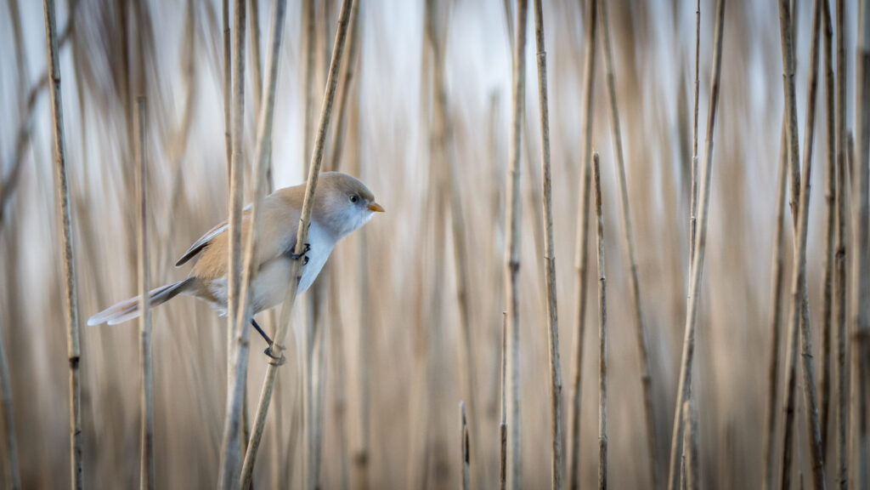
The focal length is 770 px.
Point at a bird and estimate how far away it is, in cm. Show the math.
Position in the image: (270, 247)
Edge pixels: (87, 323), (372, 196)
Size in pixels = sqrt((372 - 87)^2 + (323 - 196)^2) = 312 px
Actual size ≈ 14.5 cm
Distance = focal length * actual size / size in pixels = 770 * 14.5 / 312 = 35.8 cm
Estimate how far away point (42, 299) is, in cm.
50.6
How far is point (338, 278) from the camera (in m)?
0.481
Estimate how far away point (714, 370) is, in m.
0.513
